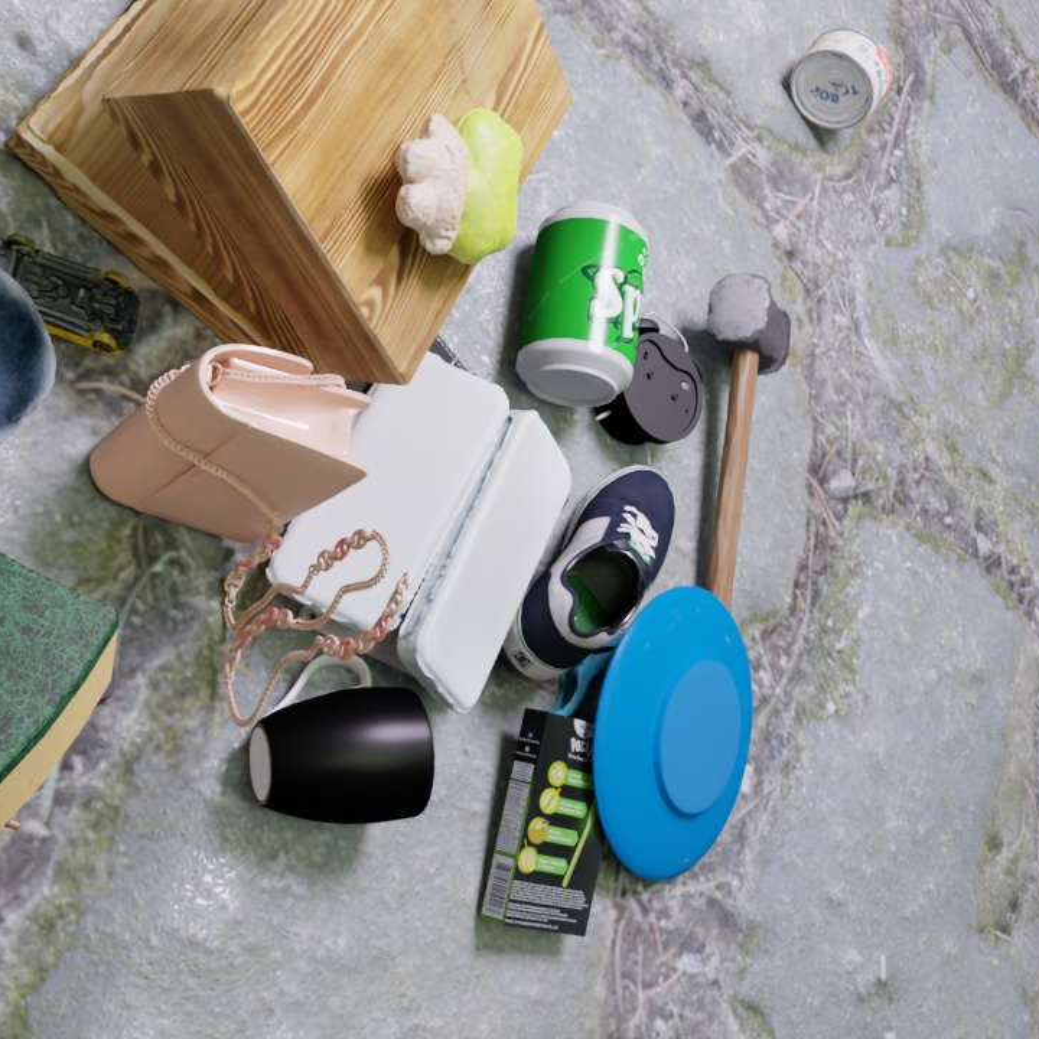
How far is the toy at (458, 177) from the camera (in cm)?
78.6
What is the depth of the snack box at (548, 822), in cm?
94.1
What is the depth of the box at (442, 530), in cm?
88.3
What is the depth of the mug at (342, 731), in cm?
84.0
